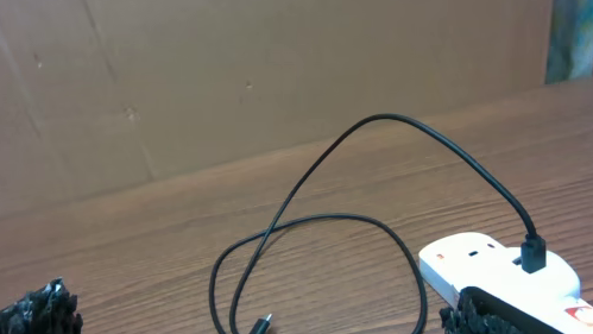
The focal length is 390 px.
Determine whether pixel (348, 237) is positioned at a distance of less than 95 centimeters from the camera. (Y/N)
Y
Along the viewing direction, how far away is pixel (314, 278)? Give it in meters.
Somewhere near 0.365 meters.
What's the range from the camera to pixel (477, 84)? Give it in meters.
I'd estimate 0.647 meters.
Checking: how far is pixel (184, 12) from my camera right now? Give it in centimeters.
53.9 centimeters.
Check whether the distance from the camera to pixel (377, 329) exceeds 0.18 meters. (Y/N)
Y
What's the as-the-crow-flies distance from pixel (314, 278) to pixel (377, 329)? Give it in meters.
Around 0.080 meters, point to point.
